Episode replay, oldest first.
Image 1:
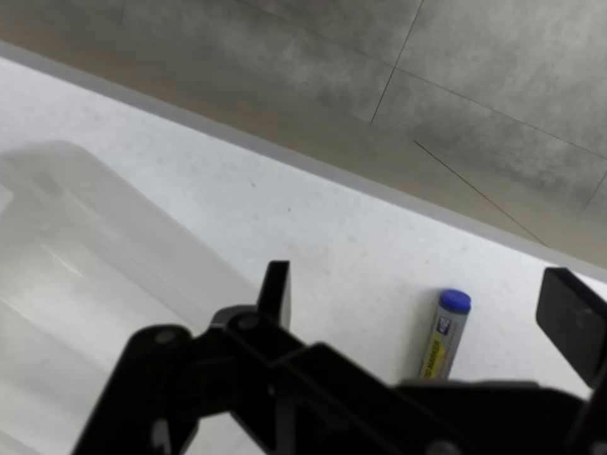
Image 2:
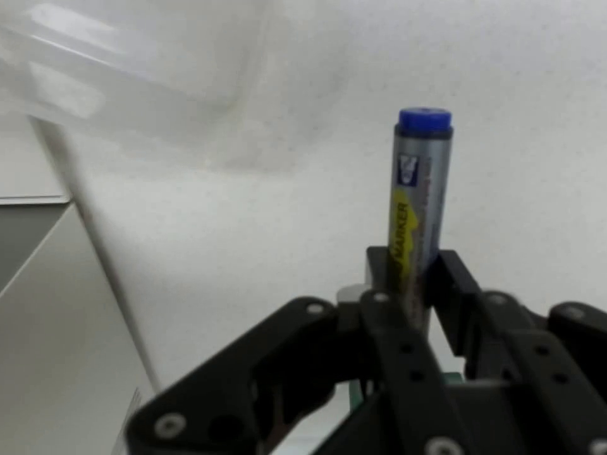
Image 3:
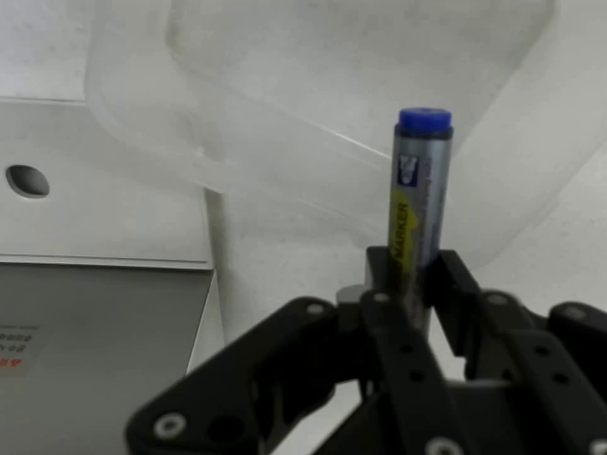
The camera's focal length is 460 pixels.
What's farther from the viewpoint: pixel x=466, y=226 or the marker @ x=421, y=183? pixel x=466, y=226
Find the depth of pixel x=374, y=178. 26.3 cm
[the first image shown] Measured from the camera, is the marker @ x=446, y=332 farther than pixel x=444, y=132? no
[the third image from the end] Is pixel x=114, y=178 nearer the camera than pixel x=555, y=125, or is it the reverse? pixel x=114, y=178
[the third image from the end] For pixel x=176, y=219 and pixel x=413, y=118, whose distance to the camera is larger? pixel x=413, y=118
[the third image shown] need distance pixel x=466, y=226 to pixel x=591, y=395 20.8 cm
